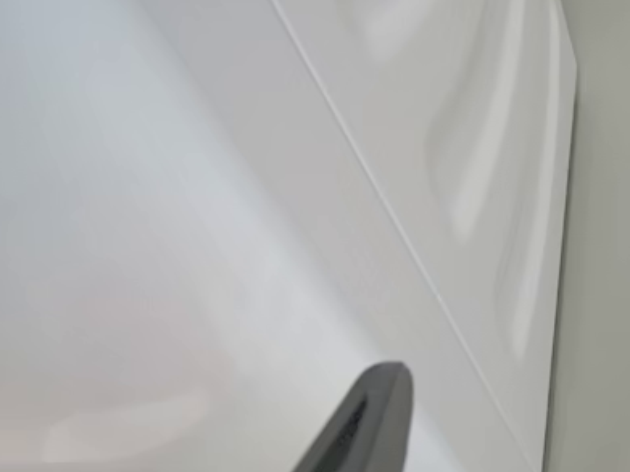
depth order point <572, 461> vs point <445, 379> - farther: Point <572, 461>.
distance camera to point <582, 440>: 43.0 cm.
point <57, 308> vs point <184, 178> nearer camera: Point <184, 178>.
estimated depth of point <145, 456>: 35.7 cm.
